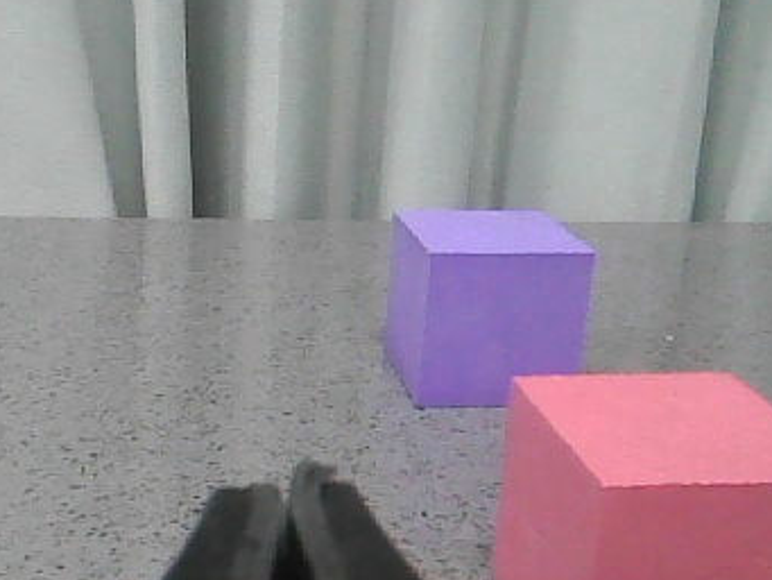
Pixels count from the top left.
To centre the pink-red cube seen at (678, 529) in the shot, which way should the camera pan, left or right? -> right
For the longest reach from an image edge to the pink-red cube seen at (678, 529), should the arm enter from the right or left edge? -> left
